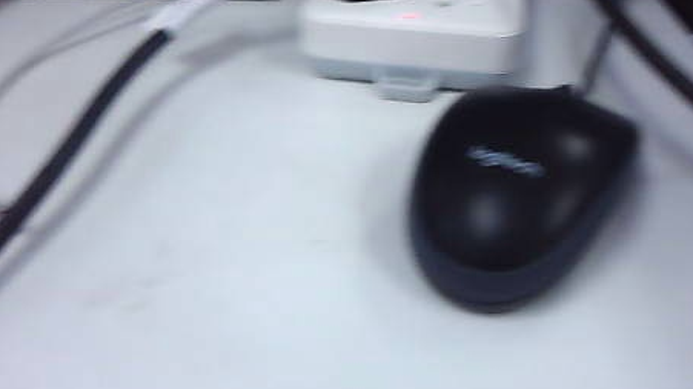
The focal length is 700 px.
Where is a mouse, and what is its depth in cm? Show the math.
Pixel: (523, 194)
Opposite edges: (432, 131), (587, 248)
Apparent span = √((587 − 432)² + (248 − 131)²) = 194 px
Physical span ≈ 5.9 cm
Depth = focal length × physical span / apparent span = 700 × 5.9 / 194 = 21.3 cm
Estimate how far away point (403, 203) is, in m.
0.24
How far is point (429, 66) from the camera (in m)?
0.29
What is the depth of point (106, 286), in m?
0.20
